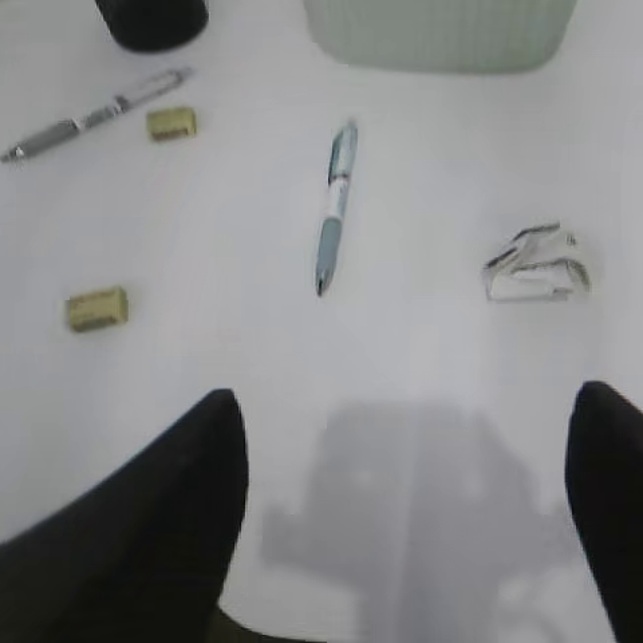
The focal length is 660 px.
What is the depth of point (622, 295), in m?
0.380
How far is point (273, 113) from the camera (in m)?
0.469
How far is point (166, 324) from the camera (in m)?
0.380
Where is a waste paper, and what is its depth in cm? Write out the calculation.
Position in the image: (537, 264)
Endpoints: (483, 275), (581, 256)
Size in pixels = sqrt((581 - 483)^2 + (275 - 256)^2) = 100 px
True size: about 5.7 cm
Depth = focal length * true size / size in pixels = 660 * 5.7 / 100 = 37.6 cm
